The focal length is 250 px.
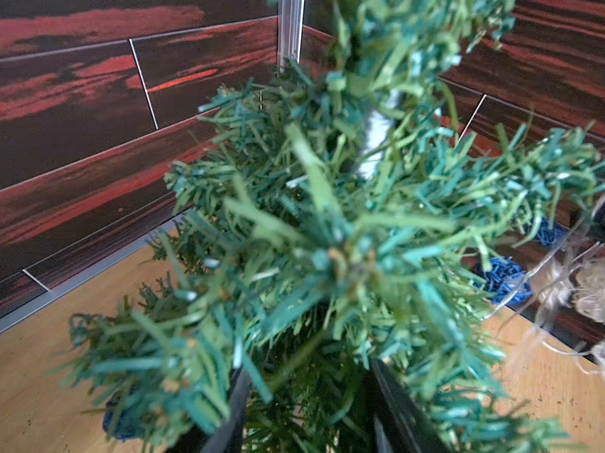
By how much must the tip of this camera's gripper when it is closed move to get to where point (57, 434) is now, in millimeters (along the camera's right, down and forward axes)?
(-265, 158, 177)

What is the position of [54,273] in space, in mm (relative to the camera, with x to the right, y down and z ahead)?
(-360, 64, 370)

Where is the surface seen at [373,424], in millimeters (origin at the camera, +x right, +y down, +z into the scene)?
(18, 48, 65)

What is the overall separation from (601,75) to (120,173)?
0.610m

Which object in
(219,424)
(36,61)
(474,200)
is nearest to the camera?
(219,424)

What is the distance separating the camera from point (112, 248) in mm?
424

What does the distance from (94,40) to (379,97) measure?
359 millimetres

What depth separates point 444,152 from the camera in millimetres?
85

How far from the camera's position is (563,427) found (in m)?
0.333

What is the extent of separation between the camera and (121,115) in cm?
33.7

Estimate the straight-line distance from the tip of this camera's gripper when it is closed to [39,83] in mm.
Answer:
368

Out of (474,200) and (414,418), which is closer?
(414,418)

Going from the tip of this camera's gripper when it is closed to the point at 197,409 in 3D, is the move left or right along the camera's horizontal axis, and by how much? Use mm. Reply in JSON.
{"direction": "left", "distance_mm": 25}

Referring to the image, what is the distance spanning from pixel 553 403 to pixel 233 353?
50.4 centimetres

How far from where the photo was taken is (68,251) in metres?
0.371

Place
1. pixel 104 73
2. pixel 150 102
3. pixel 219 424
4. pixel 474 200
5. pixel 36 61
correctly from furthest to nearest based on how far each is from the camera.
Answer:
pixel 150 102
pixel 104 73
pixel 36 61
pixel 474 200
pixel 219 424

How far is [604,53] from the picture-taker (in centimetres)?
27.4

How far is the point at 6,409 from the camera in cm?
28.1

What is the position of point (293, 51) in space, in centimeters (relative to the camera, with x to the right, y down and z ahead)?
(-1.7, -31.6, 49.2)

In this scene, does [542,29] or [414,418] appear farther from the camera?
[542,29]

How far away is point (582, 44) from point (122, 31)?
1.687 ft

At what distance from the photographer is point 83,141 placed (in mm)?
317

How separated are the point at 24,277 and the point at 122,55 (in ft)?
0.991

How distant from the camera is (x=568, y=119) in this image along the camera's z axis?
0.314 metres

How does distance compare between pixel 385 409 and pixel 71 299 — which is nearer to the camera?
pixel 385 409

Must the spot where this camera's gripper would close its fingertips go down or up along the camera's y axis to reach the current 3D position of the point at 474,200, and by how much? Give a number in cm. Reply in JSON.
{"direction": "up", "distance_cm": 6.0}

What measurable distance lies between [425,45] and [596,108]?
39.6cm
